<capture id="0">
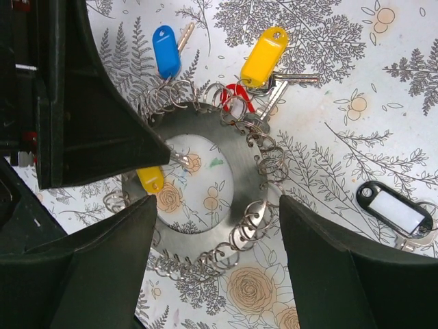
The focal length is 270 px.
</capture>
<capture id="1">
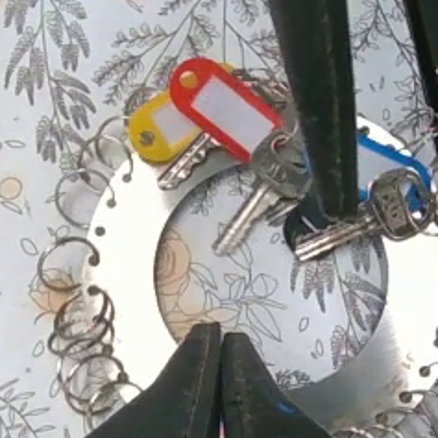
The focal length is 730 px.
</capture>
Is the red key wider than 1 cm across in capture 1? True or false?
True
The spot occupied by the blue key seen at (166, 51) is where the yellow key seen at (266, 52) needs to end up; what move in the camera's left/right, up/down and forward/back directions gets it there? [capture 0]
8.1 cm to the left, 1.3 cm up and 2.8 cm forward
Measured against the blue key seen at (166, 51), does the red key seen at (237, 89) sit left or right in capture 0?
Right
